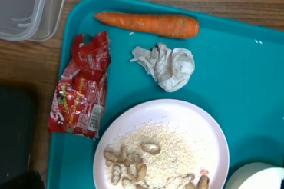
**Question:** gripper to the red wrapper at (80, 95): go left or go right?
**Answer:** Left, no doubt.

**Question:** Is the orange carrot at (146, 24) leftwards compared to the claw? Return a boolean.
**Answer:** True

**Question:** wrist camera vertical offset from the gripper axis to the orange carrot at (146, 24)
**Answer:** Jog 17 mm up.

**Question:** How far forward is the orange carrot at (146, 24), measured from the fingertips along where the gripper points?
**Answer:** That'd be 240 mm.

